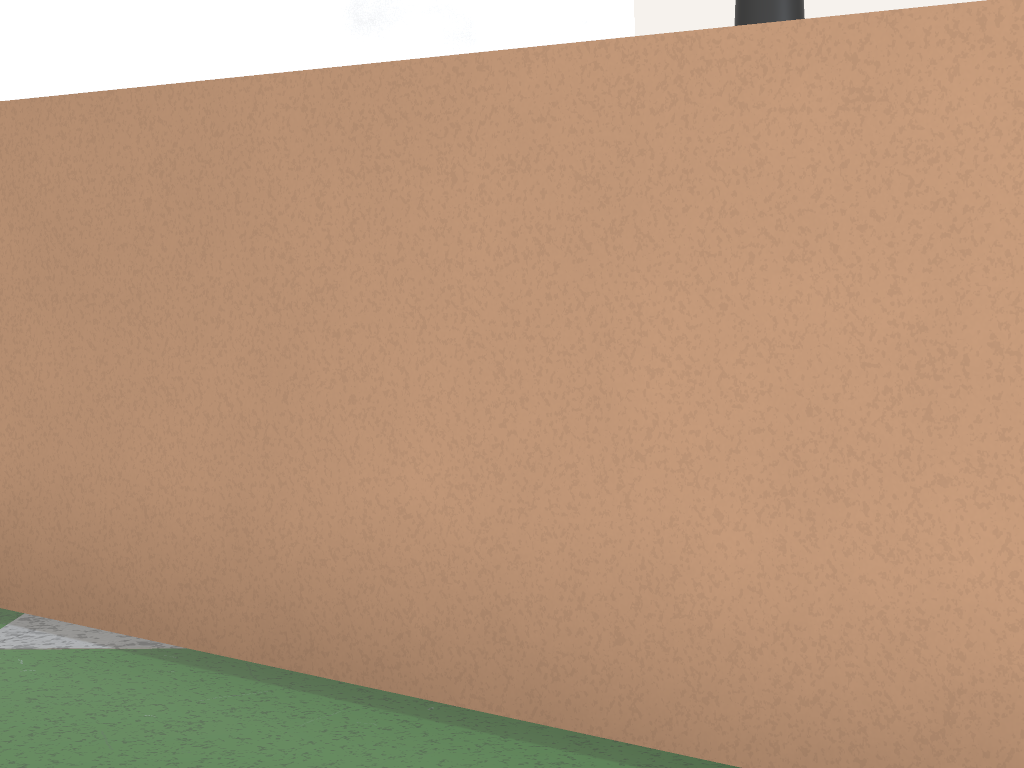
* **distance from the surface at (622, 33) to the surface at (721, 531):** 95.7 cm
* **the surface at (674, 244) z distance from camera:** 36.0 cm
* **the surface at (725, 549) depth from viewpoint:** 35.6 cm
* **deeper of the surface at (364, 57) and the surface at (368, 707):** The surface at (364, 57)
